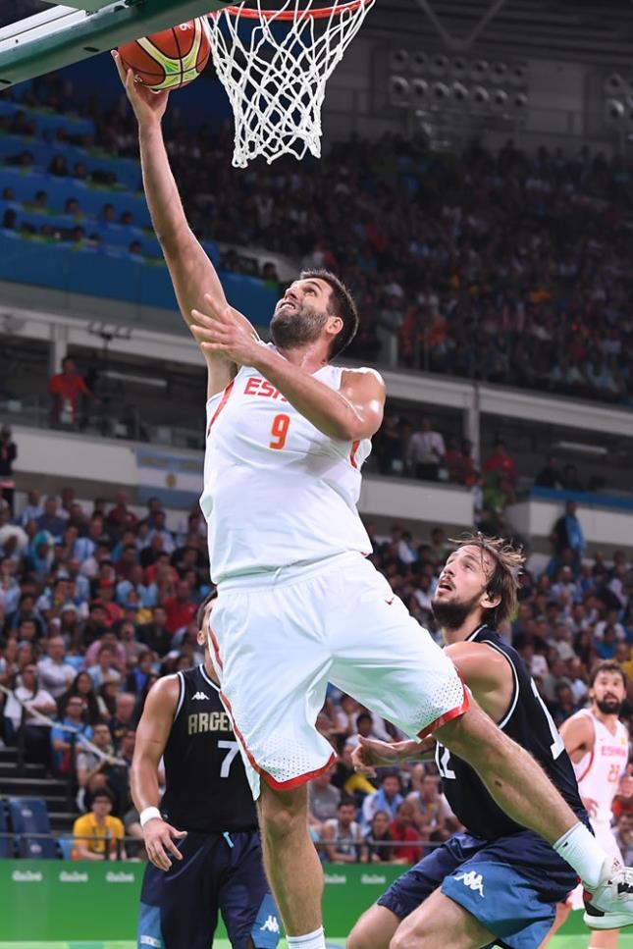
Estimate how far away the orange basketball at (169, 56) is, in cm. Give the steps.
Opposite edges: (123, 65), (207, 35)
Actual size ≈ 34.2 cm
Apparent size = √((207 - 123)² + (65 - 35)²) = 89 px
Focal length ≈ 1480 px
Depth = focal length × actual size / apparent size = 1480 × 34.2 / 89 = 568.7 cm
